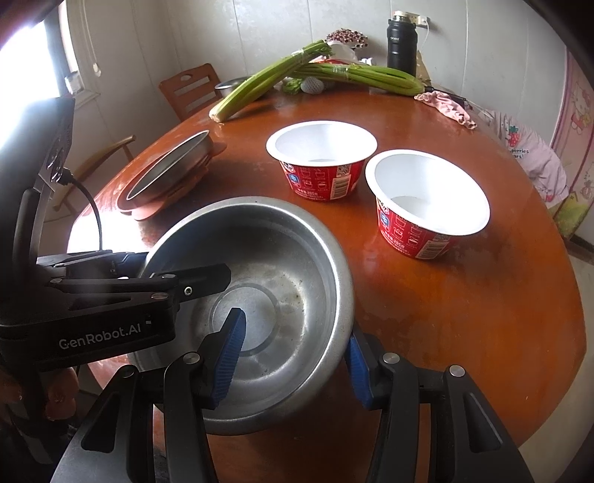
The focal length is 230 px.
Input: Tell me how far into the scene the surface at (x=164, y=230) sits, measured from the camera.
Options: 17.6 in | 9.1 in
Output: 9.1 in
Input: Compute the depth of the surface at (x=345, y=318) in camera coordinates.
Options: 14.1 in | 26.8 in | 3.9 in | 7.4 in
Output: 3.9 in
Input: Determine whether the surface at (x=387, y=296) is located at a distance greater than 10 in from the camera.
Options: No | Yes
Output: No
